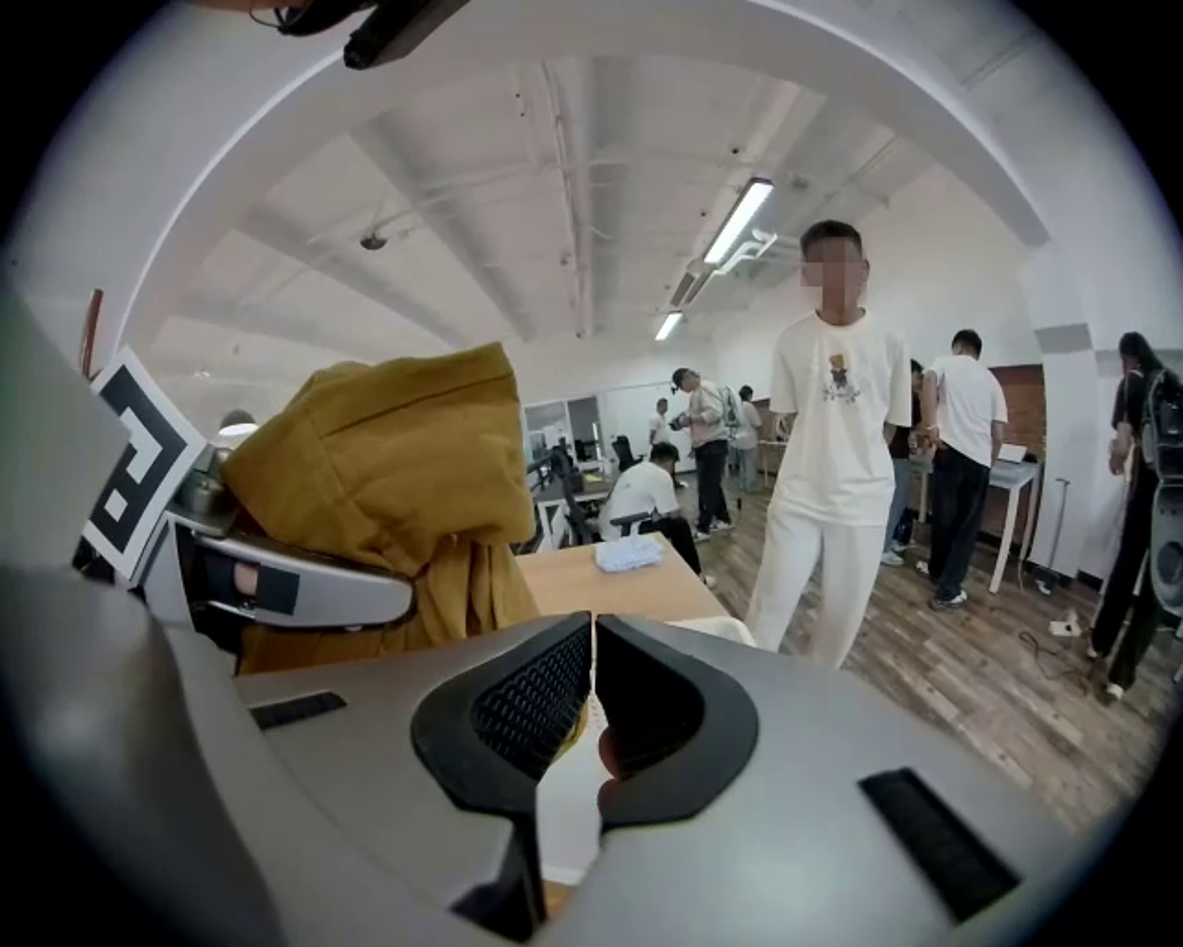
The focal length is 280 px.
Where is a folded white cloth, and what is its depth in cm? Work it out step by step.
Position in the image: (627, 550)
Edges: (595, 560), (660, 546)
Span in the image = sqrt((660 - 595)^2 + (560 - 546)^2) = 66 px
True span ≈ 22.2 cm
Depth = focal length * true span / span in the image = 280 * 22.2 / 66 = 94.2 cm
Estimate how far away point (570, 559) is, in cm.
98.8
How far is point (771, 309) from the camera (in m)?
3.360
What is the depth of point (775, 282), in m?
3.086
